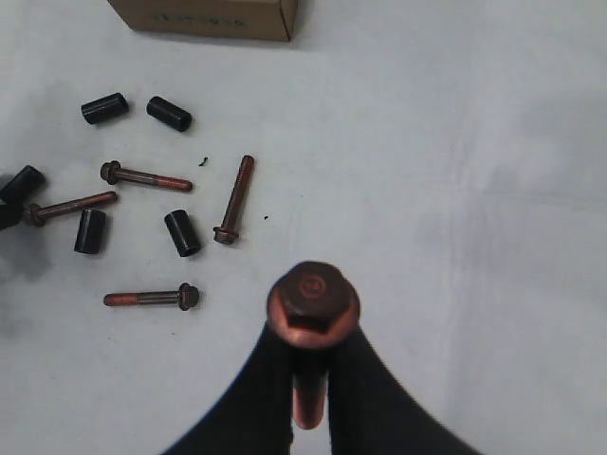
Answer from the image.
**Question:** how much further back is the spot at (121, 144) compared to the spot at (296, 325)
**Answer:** Estimated 312 millimeters.

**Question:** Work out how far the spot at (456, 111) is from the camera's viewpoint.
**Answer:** About 372 millimeters from the camera.

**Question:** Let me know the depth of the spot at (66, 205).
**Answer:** 378 millimeters, roughly.

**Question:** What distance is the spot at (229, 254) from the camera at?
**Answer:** Its depth is about 364 millimeters.

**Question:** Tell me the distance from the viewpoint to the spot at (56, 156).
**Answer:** Depth: 401 millimeters.

